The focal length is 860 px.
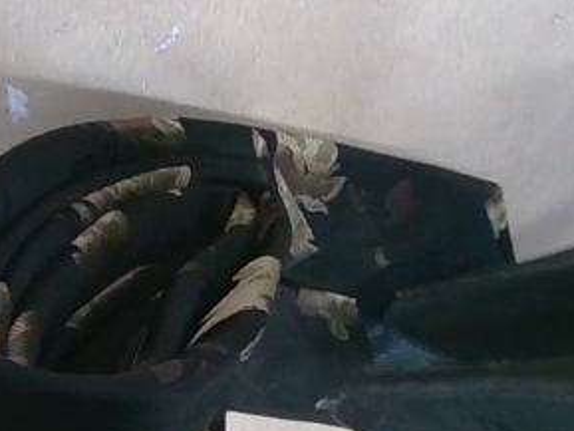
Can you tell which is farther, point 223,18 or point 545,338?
point 545,338

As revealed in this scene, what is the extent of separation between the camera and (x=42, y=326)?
5.54 inches

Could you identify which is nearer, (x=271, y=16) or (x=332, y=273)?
(x=271, y=16)

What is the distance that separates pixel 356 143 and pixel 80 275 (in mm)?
102

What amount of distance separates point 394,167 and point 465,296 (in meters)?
0.039

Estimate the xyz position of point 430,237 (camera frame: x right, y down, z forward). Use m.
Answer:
(0.037, 0.007, 0.247)

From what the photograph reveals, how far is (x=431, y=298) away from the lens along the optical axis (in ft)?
0.788

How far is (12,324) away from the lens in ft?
0.441

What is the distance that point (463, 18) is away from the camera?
0.237 meters

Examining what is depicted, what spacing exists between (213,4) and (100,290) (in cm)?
7.3

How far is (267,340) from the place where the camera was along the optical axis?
22.7 cm

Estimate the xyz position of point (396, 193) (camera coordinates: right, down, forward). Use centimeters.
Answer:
(2.7, -0.5, 23.8)

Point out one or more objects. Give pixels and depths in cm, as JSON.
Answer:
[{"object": "coil", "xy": [104, 263], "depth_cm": 15.5}]

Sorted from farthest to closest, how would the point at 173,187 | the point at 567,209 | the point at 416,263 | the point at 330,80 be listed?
the point at 567,209, the point at 416,263, the point at 330,80, the point at 173,187

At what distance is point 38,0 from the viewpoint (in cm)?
17.0

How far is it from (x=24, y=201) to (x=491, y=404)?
11.1 centimetres

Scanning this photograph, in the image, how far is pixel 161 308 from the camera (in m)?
0.160

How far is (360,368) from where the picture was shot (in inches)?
9.57
